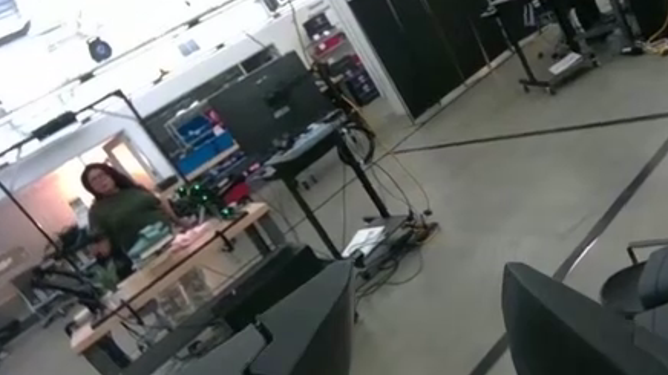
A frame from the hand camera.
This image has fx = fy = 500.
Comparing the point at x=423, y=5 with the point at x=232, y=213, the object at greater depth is the point at x=423, y=5.
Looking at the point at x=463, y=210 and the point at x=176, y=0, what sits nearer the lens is the point at x=463, y=210.
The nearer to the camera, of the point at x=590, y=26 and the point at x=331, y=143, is the point at x=331, y=143.
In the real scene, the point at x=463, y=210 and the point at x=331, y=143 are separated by 3.3 ft, point to point.
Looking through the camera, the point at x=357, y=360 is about 8.5 ft away.
